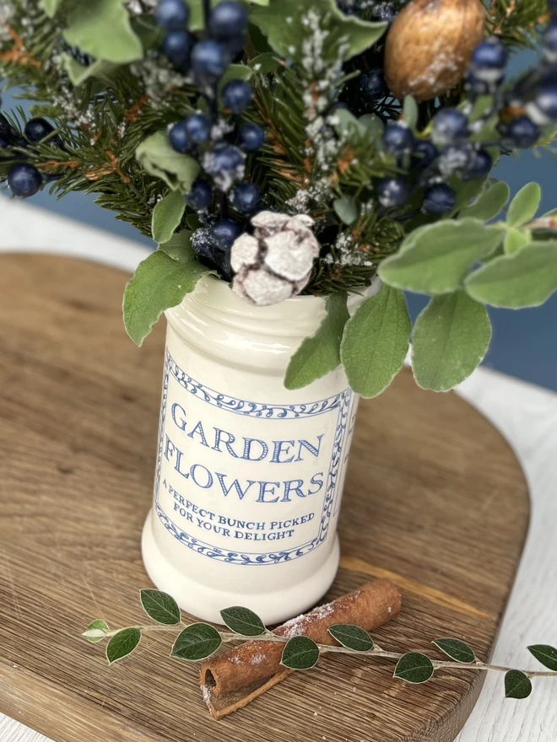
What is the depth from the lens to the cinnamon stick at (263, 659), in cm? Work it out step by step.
Edges: (203, 697), (399, 590)
Actual size across the line of sight ≈ 14.3 cm
Size in the image = √((399 - 203)² + (697 - 590)²) = 223 px
Focal length ≈ 850 px
Distance from the camera = focal length · actual size / size in the image = 850 · 14.3 / 223 = 54.5 cm
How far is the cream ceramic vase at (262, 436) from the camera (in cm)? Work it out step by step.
Edges: (301, 296), (266, 625)
Actual size across the line of sight ≈ 20.5 cm
Size in the image = √((301 - 266)² + (625 - 296)²) = 331 px
Distance from the camera = focal length · actual size / size in the image = 850 · 20.5 / 331 = 52.6 cm
